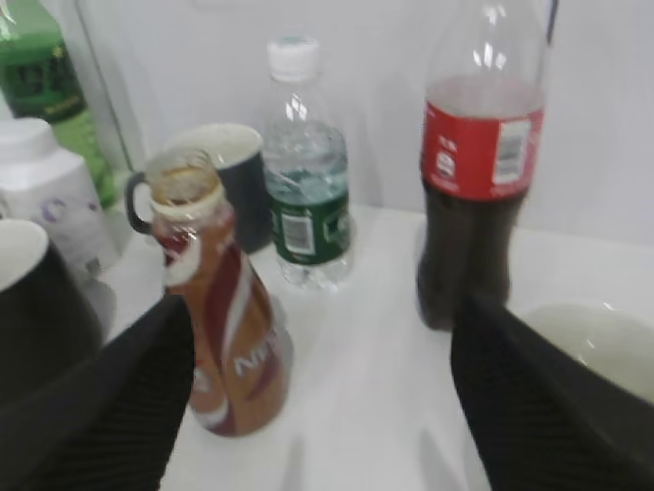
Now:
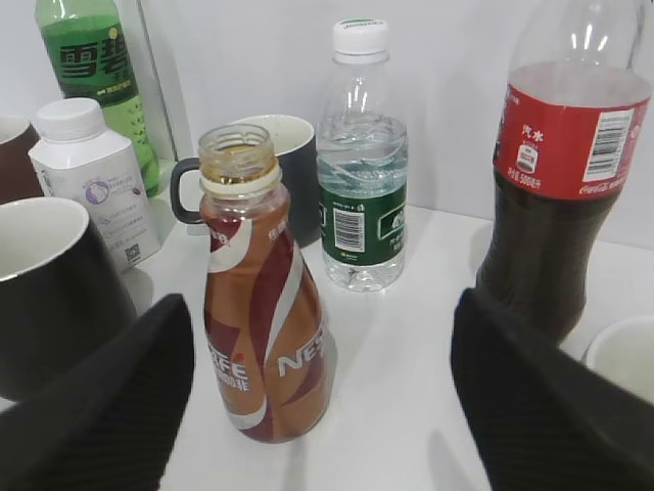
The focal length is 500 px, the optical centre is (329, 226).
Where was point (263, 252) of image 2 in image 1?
[212, 265]
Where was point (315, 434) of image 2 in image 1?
[274, 423]
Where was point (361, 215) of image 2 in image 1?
[307, 219]
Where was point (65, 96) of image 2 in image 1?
[15, 116]
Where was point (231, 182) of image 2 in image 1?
[178, 204]
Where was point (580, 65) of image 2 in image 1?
[483, 80]
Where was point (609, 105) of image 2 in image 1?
[508, 116]
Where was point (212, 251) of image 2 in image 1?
[166, 266]
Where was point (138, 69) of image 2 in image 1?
[86, 84]
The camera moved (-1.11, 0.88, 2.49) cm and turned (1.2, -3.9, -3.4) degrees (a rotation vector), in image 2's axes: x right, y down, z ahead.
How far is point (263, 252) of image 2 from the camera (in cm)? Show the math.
In image 1: (212, 265)
Lens distortion: small
Corrected for the turn = (212, 265) rotated by (-1.2, 3.9, 3.4) degrees = (245, 269)
Shift in x = 245 − 263 = -18 px
Pixels from centre = 245 − 329 = -84 px
Depth = (focal length × move right − pixels from centre × move ahead) ÷ shift = (500 × (-1.11) − (-84) × 2.49) ÷ (-18) = (-555 − (-209.16)) ÷ (-18) = -345.84 ÷ (-18) = 19.2 cm
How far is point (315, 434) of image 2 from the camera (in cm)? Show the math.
In image 1: (274, 423)
Lens distortion: small
Corrected for the turn = (274, 423) rotated by (-1.2, 3.9, 3.4) degrees = (296, 431)
Shift in x = 296 − 315 = -19 px
Pixels from centre = 296 − 329 = -33 px
Depth = (focal length × move right − pixels from centre × move ahead) ÷ shift = (500 × (-1.11) − (-33) × 2.49) ÷ (-19) = (-555 − (-82.17)) ÷ (-19) = -472.83 ÷ (-19) = 24.9 cm
